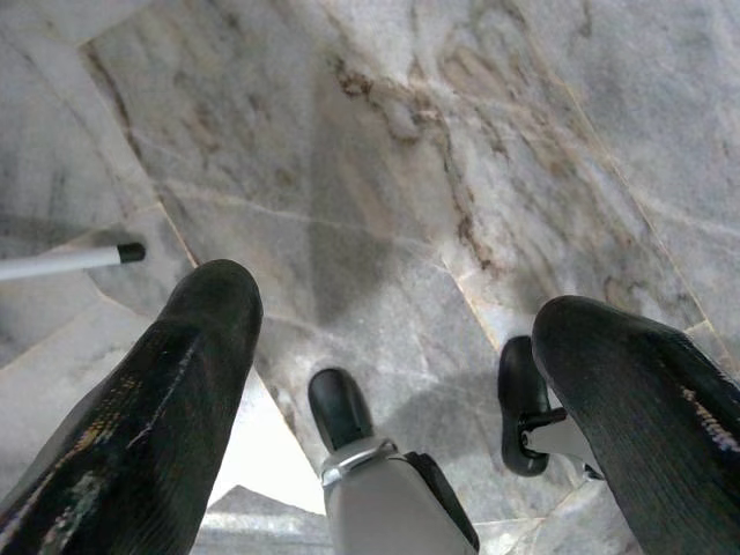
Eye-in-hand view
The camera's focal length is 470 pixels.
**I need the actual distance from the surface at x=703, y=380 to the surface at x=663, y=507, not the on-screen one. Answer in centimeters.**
roughly 1.8cm

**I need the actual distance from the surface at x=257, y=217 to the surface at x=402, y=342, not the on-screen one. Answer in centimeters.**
roughly 27.0cm

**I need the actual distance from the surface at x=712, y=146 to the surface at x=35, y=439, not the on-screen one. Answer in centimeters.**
roughly 107.6cm

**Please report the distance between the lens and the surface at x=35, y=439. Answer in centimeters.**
roughly 62.2cm

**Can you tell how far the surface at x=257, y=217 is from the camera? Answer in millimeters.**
roughly 659mm

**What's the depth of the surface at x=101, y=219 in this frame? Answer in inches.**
roughly 25.2in

